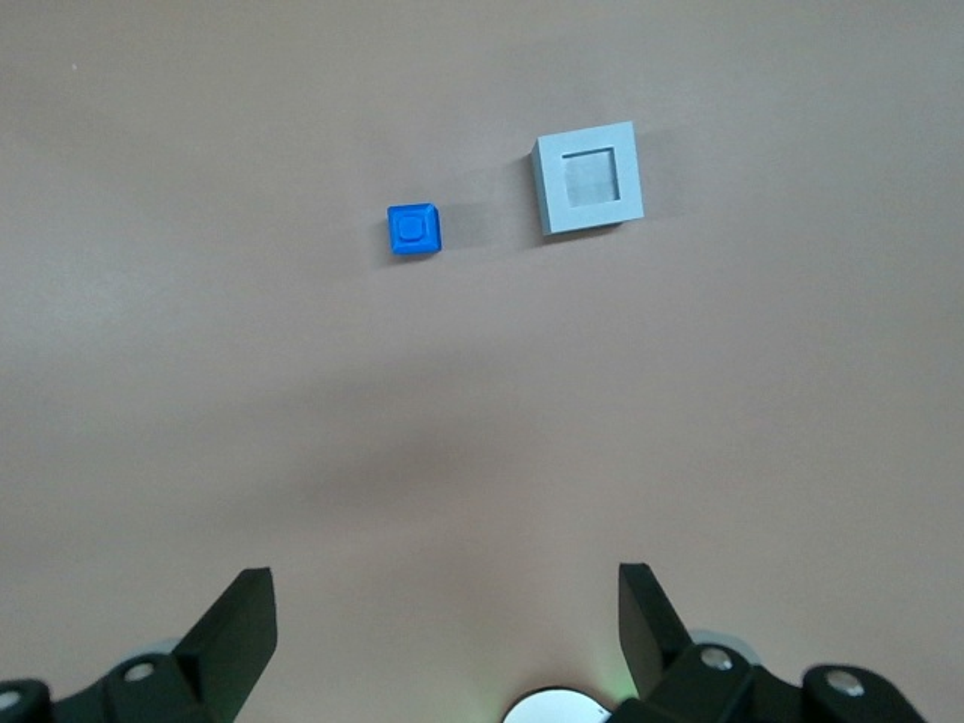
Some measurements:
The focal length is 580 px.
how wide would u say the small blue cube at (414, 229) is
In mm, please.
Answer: 48 mm or so.
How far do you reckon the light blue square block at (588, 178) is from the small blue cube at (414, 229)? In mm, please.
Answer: That's roughly 173 mm.
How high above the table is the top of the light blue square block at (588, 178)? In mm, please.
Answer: Its top is 73 mm up.
